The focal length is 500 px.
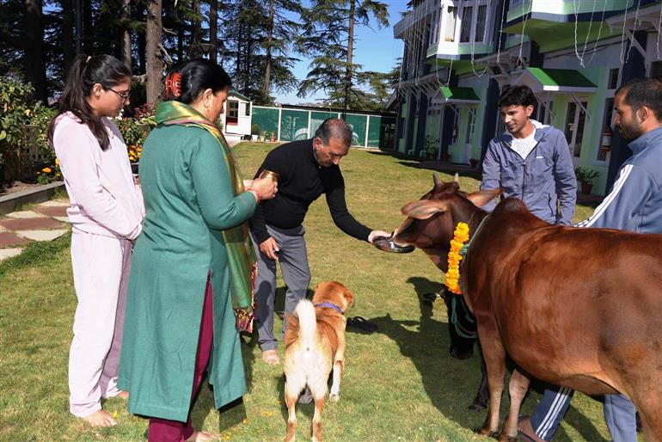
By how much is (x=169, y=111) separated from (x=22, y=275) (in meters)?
5.41

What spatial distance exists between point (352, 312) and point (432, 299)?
130 centimetres

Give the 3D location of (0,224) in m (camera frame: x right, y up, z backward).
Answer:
(-5.79, -0.07, -8.77)

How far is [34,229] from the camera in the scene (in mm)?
8836

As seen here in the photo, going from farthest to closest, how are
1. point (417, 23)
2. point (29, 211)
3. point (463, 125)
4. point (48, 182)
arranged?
point (417, 23), point (463, 125), point (48, 182), point (29, 211)

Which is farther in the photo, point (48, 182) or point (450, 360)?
point (48, 182)

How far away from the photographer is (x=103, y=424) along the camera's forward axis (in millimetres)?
3600

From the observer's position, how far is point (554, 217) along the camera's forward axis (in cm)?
500

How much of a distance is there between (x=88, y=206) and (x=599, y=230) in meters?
3.05

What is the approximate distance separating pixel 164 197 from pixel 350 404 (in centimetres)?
247

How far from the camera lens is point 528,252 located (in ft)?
10.2

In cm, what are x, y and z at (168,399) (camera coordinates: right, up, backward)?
(-91, -100, -280)

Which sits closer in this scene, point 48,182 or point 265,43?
point 48,182

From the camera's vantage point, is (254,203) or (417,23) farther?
(417,23)

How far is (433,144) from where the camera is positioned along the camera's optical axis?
31.9 m

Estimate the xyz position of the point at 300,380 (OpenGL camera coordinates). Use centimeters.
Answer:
(-21, -111, -350)

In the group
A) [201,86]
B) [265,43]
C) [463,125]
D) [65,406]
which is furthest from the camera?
[265,43]

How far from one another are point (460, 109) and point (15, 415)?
28.0m

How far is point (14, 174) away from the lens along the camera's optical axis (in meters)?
11.8

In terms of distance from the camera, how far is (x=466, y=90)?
2694cm

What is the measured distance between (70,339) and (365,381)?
3009 mm

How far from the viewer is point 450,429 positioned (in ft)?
12.8

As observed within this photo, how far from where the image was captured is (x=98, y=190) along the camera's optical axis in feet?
10.3
